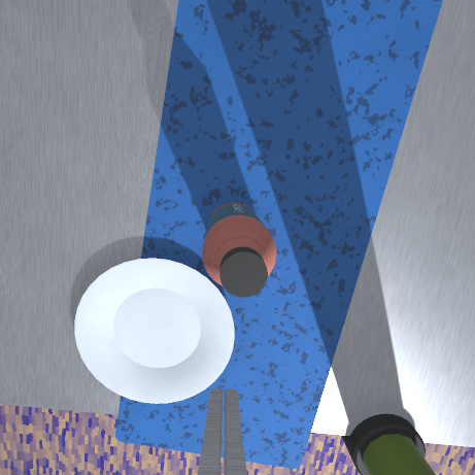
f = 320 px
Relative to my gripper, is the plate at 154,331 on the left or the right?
Left
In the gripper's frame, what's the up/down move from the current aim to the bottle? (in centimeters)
1.8 cm up
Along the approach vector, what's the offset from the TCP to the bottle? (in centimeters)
About 10.0 cm
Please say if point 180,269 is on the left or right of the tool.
Left
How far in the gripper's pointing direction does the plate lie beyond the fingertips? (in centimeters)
About 25.3 cm
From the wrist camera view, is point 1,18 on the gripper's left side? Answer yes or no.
Yes
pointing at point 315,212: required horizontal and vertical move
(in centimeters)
9.9 cm to the right, 3.0 cm up
